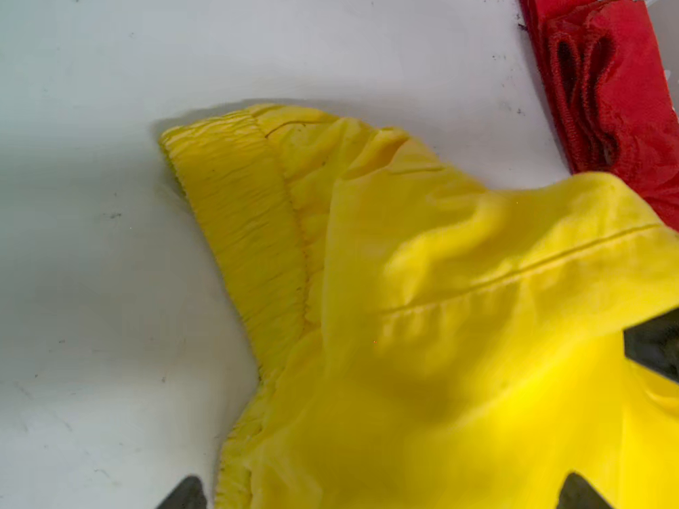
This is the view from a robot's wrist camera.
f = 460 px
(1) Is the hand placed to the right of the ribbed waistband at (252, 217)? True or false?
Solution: True.
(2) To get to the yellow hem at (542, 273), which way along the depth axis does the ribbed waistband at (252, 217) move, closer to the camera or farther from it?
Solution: Closer.
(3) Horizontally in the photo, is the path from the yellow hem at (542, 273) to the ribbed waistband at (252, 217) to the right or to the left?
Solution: Left.
